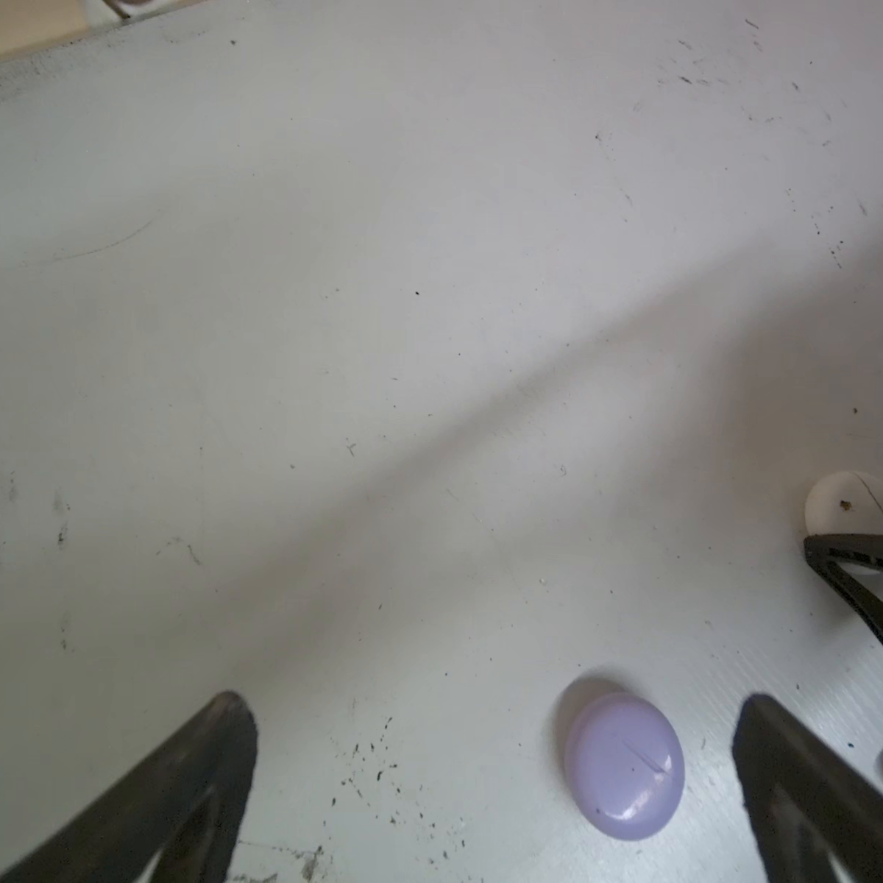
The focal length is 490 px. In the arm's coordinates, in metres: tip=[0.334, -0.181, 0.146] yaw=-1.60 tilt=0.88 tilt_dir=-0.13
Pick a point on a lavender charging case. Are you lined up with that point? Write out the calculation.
Lavender charging case: at (625, 765)
Where the gripper would land if lowered vertically: (458, 692)
Error right in the image ≈ 0.066 m
Error up in the image ≈ -0.025 m
Image right, in the arm's axes = (cos(yaw), sin(yaw)) = (cos(-1.60), sin(-1.60)) = (-0.029, -1.000)
Image up, in the arm's axes = (-sin(yaw), cos(yaw)) = (1.000, -0.029)
Move = error right * image right + error up * image up = 0.066 * (-0.029, -1.000) + (-0.025) * (1.000, -0.029) = (-0.027, -0.065) m
Goal = tip + move = (0.334, -0.181) + (-0.027, -0.065) = (0.307, -0.246) m
Distance to move = sqrt((-0.027)^2 + (-0.065)^2) = 0.070 m
Lined up (within 0.02 m)? 0.070 >= 0.02, so no
